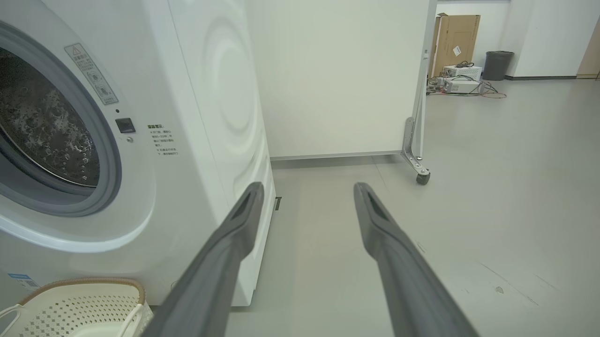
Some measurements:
How far does the point at (160, 175) lie from the point of view of this shot?
a) 346 mm
b) 180 mm
a
Estimate depth: the point at (429, 154).
a) 4878 mm
b) 1206 mm
c) 600 mm
d) 2425 mm
b
How far back from the lens is the point at (391, 167)?
a) 317 mm
b) 740 mm
c) 1132 mm
d) 484 mm
c
Would you say the point at (272, 138) sits under 2000 mm away from the camera?
a) Yes
b) No
a
Report the depth value at the point at (505, 232).
a) 371 mm
b) 198 mm
c) 696 mm
c
the depth at the point at (293, 173)?
a) 668 mm
b) 377 mm
c) 1185 mm
c
How far do you reckon the point at (160, 175) is from the point at (293, 173)?
a) 413 mm
b) 860 mm
b
